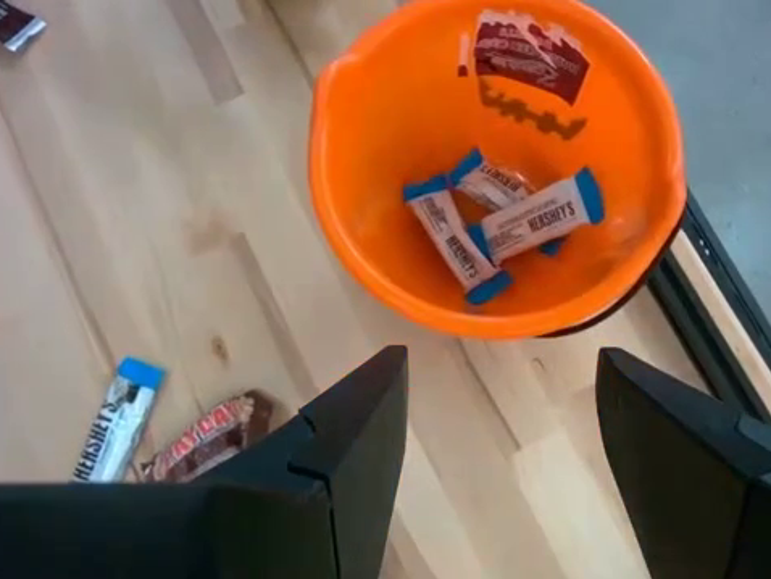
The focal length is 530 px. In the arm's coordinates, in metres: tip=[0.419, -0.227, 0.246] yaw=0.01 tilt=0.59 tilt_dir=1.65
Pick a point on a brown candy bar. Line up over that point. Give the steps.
Brown candy bar: pixel (229, 428)
Where the gripper would land: (498, 400)
Offset right in the picture ≈ -0.169 m
Offset up in the picture ≈ -0.018 m
Picture right, in the arm's axes = (cos(yaw), sin(yaw)) = (cos(0.01), sin(0.01)) = (1.000, 0.010)
Picture up, in the arm's axes = (-sin(yaw), cos(yaw)) = (-0.010, 1.000)
Move = offset right · picture right + offset up · picture up = -0.169 · (1.000, 0.010) + (-0.018) · (-0.010, 1.000) = (-0.169, -0.020) m
New position = tip + move = (0.419, -0.227) + (-0.169, -0.020) = (0.250, -0.247) m
Length of the move = √((-0.169)² + (-0.020)²) = 0.170 m
Lined up before moving (within 0.02 m)? 0.170 ≥ 0.02, so no
